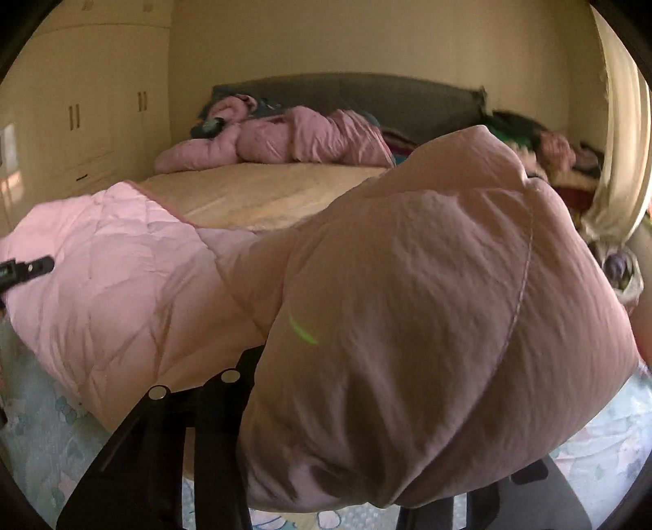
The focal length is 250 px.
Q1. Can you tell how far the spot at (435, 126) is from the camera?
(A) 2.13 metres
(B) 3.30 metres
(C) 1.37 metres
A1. (C) 1.37 metres

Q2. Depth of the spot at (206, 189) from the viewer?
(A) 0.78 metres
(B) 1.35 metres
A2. (A) 0.78 metres

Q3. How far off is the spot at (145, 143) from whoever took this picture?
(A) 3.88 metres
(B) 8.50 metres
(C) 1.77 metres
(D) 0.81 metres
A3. (C) 1.77 metres

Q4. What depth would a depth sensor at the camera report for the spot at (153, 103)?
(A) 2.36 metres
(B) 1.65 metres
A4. (B) 1.65 metres

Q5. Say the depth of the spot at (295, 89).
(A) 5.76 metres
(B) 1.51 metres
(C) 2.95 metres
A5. (B) 1.51 metres

